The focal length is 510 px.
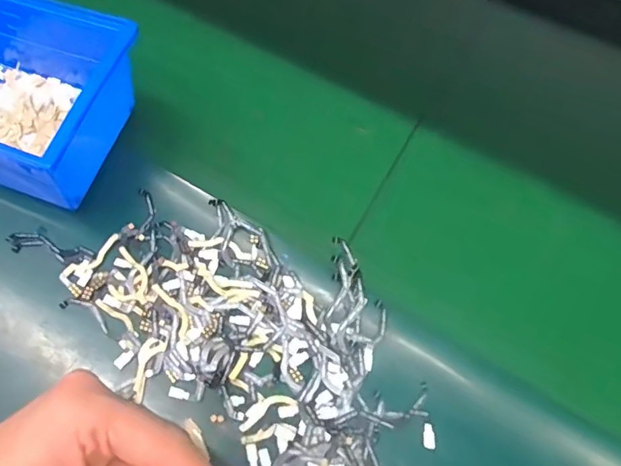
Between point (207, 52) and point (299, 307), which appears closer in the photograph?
point (299, 307)

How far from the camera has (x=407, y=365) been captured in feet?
0.974

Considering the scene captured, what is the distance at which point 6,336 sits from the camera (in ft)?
0.872

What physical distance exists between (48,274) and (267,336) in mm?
133

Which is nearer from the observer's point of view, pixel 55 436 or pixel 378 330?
pixel 55 436

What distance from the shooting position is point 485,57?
21.32 inches

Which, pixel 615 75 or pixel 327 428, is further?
pixel 615 75

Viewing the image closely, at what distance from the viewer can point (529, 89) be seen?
0.550 meters

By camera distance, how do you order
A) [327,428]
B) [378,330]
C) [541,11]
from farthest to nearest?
[541,11], [378,330], [327,428]

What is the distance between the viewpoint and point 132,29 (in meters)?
0.273

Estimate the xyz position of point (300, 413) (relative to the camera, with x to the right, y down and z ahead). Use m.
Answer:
(-0.008, 0.092, 0.274)

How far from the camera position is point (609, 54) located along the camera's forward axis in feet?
1.707

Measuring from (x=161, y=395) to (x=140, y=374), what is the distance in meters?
0.016

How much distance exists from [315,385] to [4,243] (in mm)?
199

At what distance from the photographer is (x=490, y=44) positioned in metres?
0.536

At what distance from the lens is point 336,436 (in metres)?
0.273

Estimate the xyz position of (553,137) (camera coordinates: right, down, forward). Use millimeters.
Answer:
(230, -96, 560)

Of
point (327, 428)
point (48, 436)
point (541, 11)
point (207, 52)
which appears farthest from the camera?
point (541, 11)

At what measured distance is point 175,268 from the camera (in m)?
0.291

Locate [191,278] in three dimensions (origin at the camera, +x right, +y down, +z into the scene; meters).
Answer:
(-0.070, 0.026, 0.291)

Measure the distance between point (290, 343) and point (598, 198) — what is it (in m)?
0.409

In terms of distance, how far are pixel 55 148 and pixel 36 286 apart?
0.091 metres

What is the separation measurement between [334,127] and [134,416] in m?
0.329
